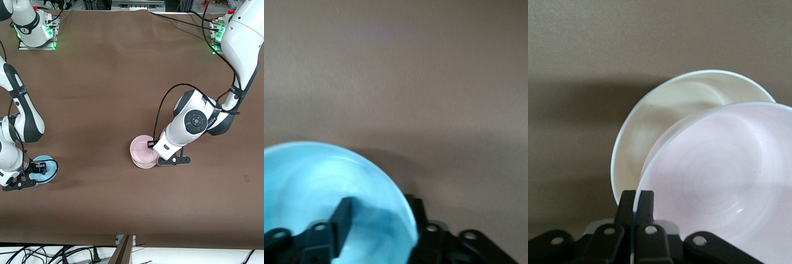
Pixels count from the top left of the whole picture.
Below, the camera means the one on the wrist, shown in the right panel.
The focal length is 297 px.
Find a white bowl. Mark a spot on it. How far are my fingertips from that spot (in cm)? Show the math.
Where the fingertips would meet: pixel (636, 208), depth ≈ 16.4 cm
White bowl: pixel (668, 111), depth ≈ 22.4 cm
Ahead = object depth - fingertip depth = 22.4 - 16.4 = 6.0 cm
Right of the fingertips ≈ 2.0 cm
Down from the fingertips ≈ -5.1 cm
Straight-line distance = √(ahead² + right² + down²) = √(6.0² + 2.0² + (-5.1)²) = 8.1 cm
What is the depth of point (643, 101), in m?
0.217
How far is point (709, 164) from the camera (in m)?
0.189
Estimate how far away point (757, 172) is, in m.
0.192
